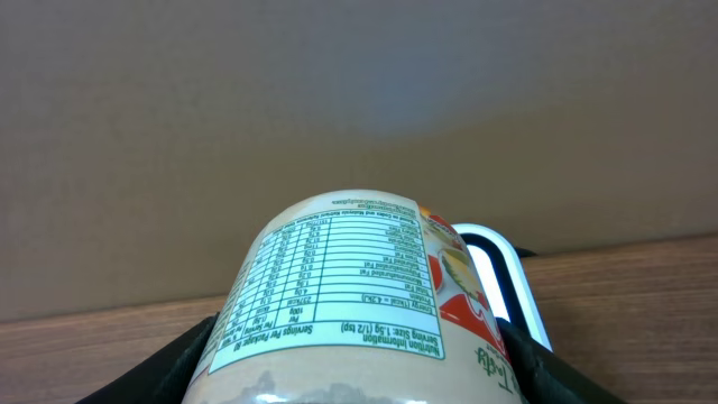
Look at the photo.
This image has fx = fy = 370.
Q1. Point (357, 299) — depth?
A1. 6.3 cm

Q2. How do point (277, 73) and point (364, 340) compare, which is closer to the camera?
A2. point (364, 340)

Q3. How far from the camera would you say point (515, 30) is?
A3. 17.6 cm

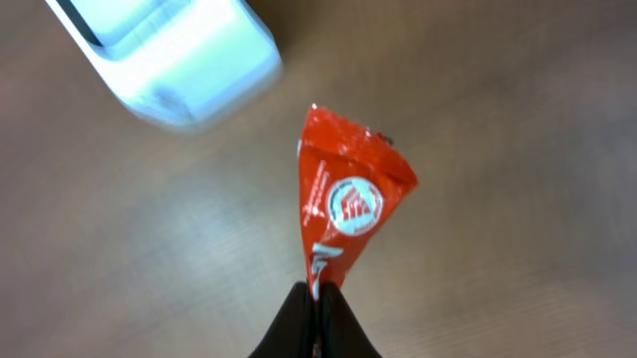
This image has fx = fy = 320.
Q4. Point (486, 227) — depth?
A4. 17.8 cm

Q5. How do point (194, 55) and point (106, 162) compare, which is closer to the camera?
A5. point (194, 55)

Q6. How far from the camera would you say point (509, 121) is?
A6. 17.5 cm

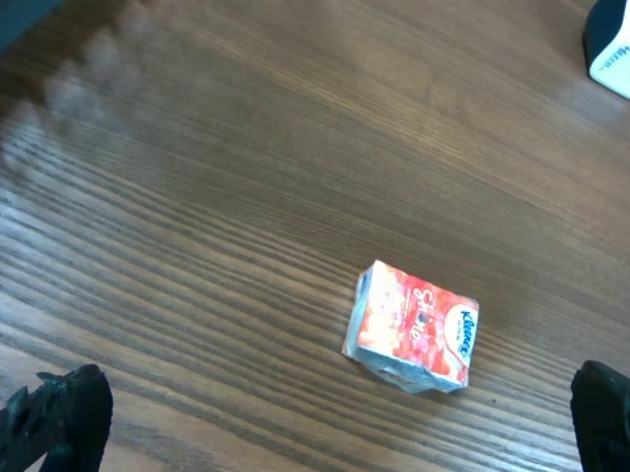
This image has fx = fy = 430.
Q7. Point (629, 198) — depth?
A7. 40.2 cm

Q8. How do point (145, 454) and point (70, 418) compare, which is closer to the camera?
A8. point (70, 418)

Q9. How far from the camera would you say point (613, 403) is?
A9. 7.1 cm

